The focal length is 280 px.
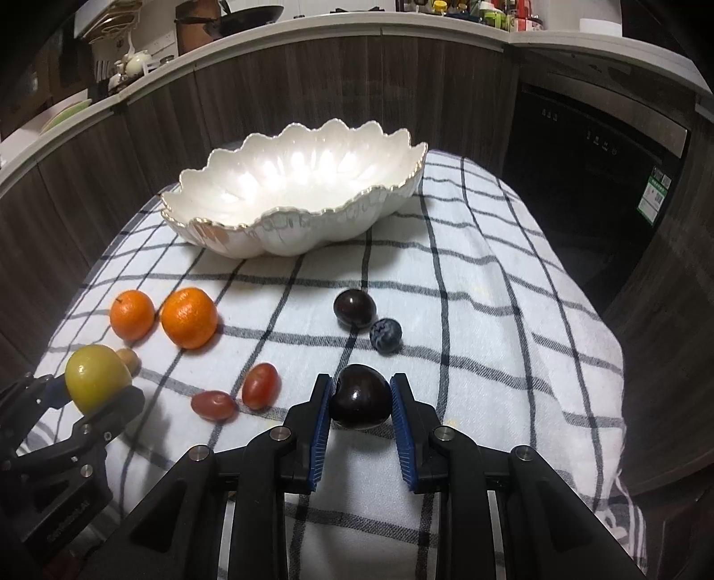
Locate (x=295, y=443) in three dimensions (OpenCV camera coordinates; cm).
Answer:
(-1.9, 3.9, 7.2)

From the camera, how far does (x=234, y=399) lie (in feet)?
0.500

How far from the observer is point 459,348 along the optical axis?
0.550ft

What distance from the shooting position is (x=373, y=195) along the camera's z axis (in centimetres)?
17.5

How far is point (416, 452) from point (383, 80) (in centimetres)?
86.8

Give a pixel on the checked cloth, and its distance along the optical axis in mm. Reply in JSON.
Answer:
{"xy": [468, 312], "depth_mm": 184}

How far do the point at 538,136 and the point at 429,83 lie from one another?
1.124ft

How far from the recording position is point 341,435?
0.451 feet

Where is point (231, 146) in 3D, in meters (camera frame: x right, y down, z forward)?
(-0.443, -0.553, 0.751)

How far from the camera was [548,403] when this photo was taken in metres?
0.122

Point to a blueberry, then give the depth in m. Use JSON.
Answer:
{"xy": [385, 335], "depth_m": 0.164}

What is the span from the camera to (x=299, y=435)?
0.075m

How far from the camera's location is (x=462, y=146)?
2.405ft

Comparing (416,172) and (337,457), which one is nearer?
(337,457)

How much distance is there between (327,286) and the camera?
0.701 feet

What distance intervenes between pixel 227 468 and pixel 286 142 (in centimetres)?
40.7

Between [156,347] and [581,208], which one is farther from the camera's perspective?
[581,208]

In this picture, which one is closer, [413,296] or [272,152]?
[413,296]

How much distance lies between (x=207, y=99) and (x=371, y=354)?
96.8 centimetres
